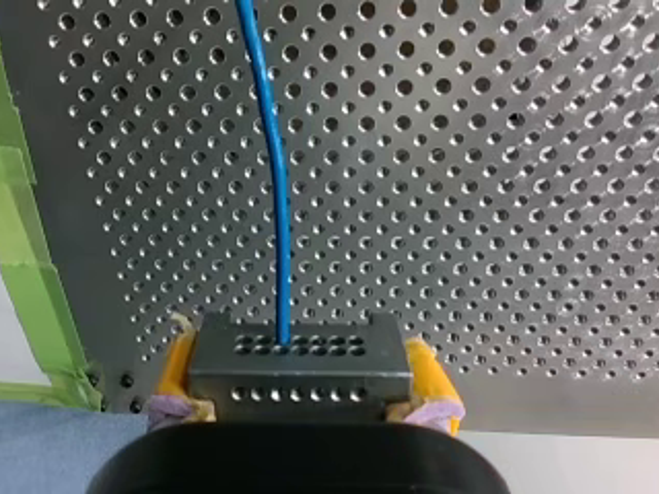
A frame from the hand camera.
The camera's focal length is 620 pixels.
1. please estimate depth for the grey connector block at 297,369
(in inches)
4.5 in
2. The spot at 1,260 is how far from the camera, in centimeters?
42.8 cm
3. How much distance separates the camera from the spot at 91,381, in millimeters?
491 mm
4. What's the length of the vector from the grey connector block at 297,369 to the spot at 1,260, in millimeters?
387 mm
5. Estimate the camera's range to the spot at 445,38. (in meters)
0.325 m
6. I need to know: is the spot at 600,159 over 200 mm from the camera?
yes
